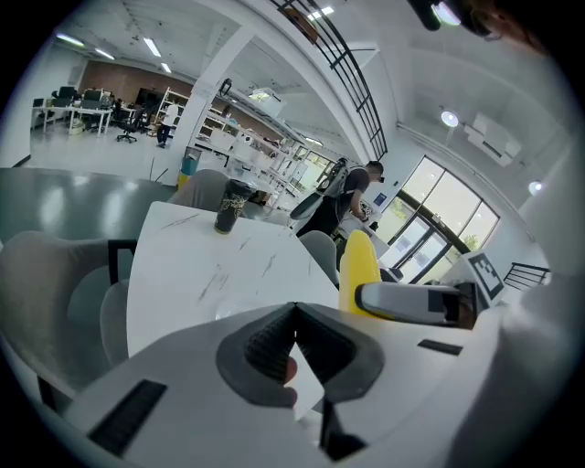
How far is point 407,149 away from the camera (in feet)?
11.542

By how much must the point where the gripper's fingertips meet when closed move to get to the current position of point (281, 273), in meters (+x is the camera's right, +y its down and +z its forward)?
(-0.048, 0.086, 0.372)

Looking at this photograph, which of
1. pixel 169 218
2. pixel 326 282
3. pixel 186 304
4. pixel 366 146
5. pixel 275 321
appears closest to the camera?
pixel 275 321

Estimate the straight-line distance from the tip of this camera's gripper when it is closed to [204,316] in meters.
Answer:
0.257

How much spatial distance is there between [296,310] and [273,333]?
0.090 feet

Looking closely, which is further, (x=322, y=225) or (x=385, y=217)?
(x=385, y=217)

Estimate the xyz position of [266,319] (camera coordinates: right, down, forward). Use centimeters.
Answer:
(-1.6, 5.3, 7.8)

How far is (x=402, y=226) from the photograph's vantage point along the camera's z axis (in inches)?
152.49

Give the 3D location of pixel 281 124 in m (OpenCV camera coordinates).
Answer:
(-0.168, -1.789, 1.887)

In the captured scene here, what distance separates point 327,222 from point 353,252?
1.297 metres

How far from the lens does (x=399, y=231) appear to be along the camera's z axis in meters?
3.915

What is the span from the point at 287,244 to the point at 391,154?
220.37 inches

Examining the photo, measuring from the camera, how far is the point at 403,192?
3.848 metres

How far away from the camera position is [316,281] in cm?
56.3

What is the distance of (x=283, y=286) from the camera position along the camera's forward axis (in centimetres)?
44.0

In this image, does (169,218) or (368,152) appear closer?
(169,218)

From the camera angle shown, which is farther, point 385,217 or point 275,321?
point 385,217

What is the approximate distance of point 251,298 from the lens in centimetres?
34.0

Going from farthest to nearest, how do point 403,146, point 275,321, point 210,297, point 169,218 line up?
point 403,146 → point 169,218 → point 210,297 → point 275,321

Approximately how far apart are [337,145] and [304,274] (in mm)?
4639

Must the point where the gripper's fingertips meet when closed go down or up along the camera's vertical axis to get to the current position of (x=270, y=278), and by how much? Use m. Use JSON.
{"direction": "down", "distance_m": 0.089}

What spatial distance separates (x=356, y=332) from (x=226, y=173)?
8.792ft

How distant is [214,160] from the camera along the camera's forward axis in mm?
2097

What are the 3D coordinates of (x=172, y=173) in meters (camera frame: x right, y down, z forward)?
(-1.610, -0.828, 1.412)

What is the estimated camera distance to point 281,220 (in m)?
3.028

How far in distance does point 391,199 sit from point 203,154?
17.350ft

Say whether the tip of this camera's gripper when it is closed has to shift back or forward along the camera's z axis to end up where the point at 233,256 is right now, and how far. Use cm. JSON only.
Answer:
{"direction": "forward", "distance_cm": 30.7}
